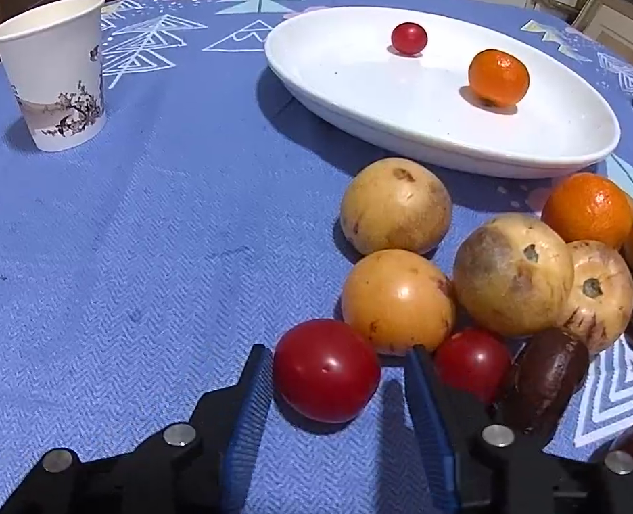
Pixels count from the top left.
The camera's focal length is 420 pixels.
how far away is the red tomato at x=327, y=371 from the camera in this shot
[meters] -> Close to 0.111 m.
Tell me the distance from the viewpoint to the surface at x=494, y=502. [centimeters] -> That's 6.0 cm.
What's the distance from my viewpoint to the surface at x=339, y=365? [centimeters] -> Roughly 11.2 cm.
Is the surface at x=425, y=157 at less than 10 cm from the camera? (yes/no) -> no
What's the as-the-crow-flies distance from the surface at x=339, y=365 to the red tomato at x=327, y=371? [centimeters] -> Roughly 0.4 cm.
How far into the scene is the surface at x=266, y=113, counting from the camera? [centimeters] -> Maybe 24.8 cm.
